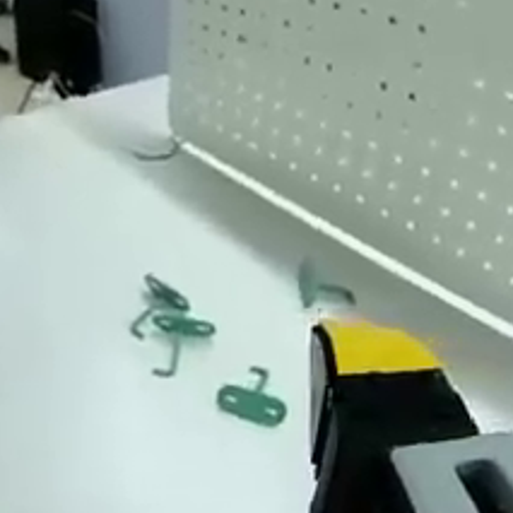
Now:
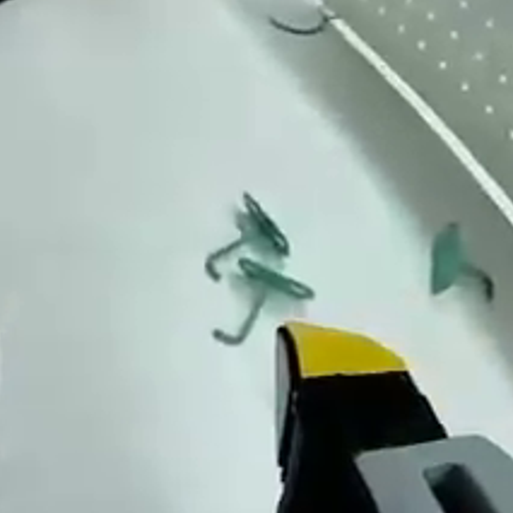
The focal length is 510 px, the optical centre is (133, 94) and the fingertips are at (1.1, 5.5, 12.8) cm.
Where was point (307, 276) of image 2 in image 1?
[207, 319]
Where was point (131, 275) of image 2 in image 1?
[75, 348]
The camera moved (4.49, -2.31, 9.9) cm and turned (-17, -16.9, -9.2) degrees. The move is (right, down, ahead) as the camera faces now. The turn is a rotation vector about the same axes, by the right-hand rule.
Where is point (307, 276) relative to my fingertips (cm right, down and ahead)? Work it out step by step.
Same point in image 1: (207, 319)
Lens distortion: too large to triangulate
Depth ≈ 25.3 cm
Right of the camera ≈ 9.4 cm
Down from the camera ≈ 9.9 cm
From the fingertips = (right, down, depth) − fingertips = (9.4, 9.9, 25.3) − (1.1, 5.5, 12.8) = (8.3, 4.4, 12.5) cm
Would the fingertips close on that exact spot? no
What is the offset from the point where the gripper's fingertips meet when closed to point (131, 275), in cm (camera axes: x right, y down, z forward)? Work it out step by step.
Same point in image 1: (75, 348)
Lens distortion: too large to triangulate
Depth ≈ 25.9 cm
Right of the camera ≈ -0.1 cm
Down from the camera ≈ 9.6 cm
From the fingertips = (right, down, depth) − fingertips = (-0.1, 9.6, 25.9) − (1.1, 5.5, 12.8) = (-1.2, 4.1, 13.1) cm
Would the fingertips close on that exact spot? no
